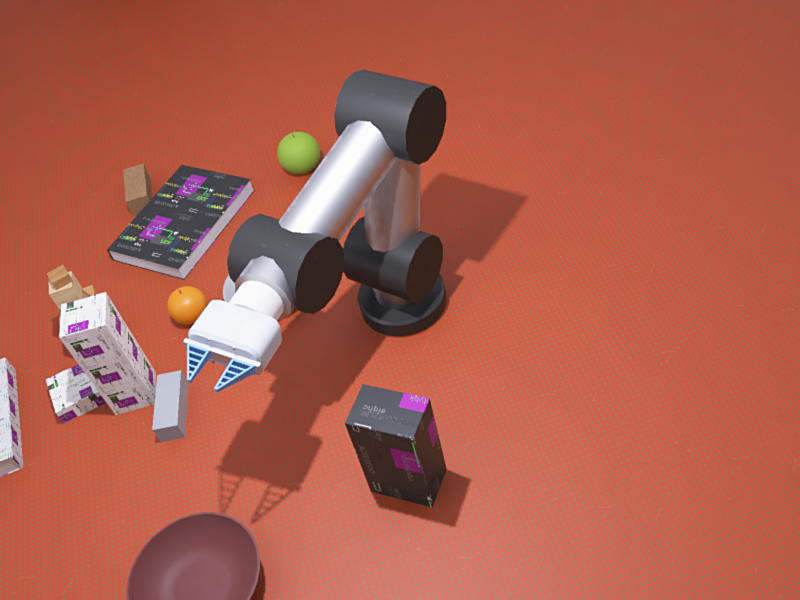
Of the box located at x=108, y=353 and the book located at x=181, y=221, nearest the camera position is the box.
The z-distance from the camera to point x=265, y=223 is 1.2 m.
The camera's distance to the block located at x=170, y=406 comes out to 1.3 m.
The camera's distance to point x=712, y=134 comes out to 1.6 m.
Point x=377, y=7 sits deeper in the scene than point x=455, y=138, by 0.4 m.
Comparing how far point x=723, y=554 and point x=6, y=406 are from the camera, the farther is point x=6, y=406.
Measured in 3D, the distance from the block located at x=170, y=406 to the book located at x=181, y=221 is 0.4 m.
The camera is separated from point x=41, y=446 by 1.4 m.
